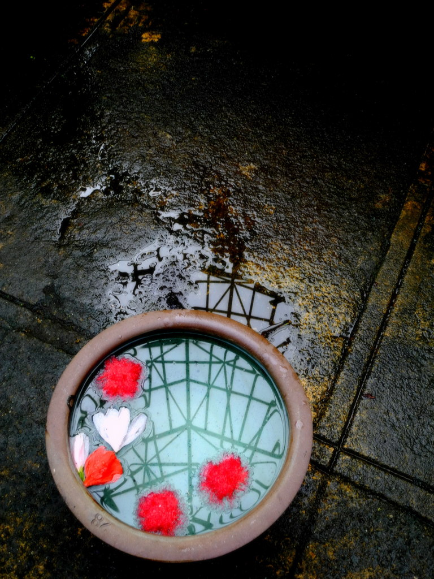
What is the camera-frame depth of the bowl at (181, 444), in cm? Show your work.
Opposite edges: (45, 436), (312, 436)
True size across the line of sight ≈ 40.6 cm
Apparent size = 312 - 45 = 267 px
Focal length ≈ 630 px
Depth = focal length × true size / apparent size = 630 × 40.6 / 267 = 95.8 cm
